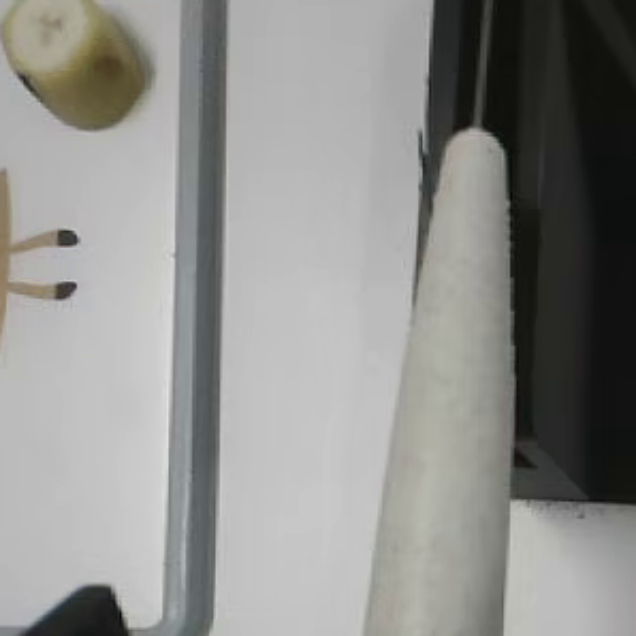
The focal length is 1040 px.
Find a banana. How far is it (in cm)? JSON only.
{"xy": [73, 56], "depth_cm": 28.8}
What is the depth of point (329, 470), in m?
0.289
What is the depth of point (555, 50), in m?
0.167
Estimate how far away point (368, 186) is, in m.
0.296
